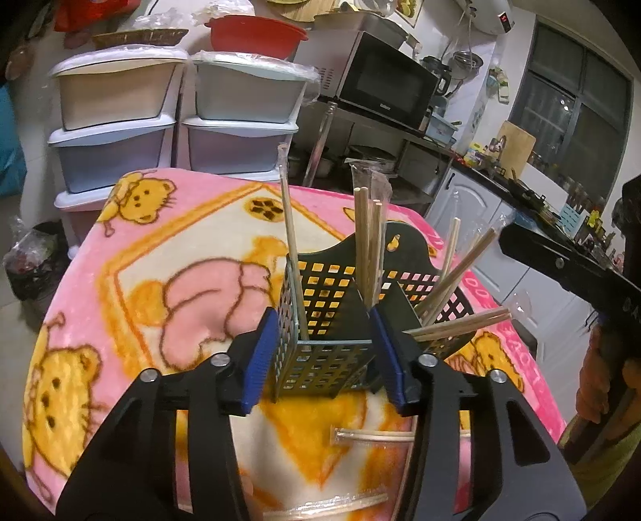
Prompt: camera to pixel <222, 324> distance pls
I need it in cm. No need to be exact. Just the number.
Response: 25

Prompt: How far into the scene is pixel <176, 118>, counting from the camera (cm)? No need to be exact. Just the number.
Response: 48

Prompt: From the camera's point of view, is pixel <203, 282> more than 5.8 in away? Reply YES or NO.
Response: YES

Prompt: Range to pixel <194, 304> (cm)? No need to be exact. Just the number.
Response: 26

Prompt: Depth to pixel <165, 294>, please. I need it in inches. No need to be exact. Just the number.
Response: 10

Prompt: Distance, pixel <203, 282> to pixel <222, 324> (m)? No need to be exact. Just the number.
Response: 0.07

